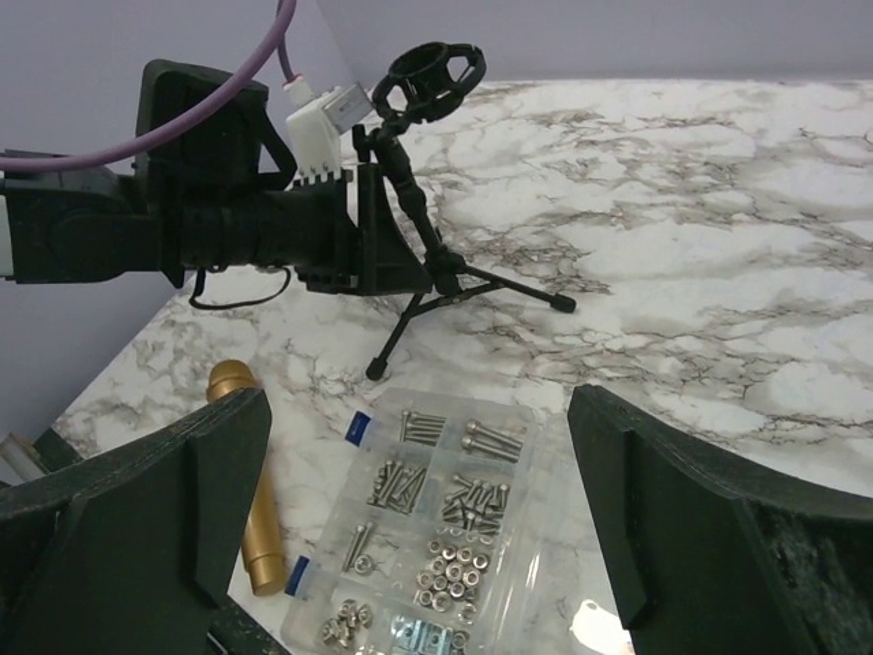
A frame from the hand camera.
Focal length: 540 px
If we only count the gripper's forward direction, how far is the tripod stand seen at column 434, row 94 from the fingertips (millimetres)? 318
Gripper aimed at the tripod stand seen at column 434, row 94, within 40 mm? no
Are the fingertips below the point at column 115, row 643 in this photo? no
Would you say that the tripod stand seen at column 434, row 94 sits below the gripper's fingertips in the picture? no
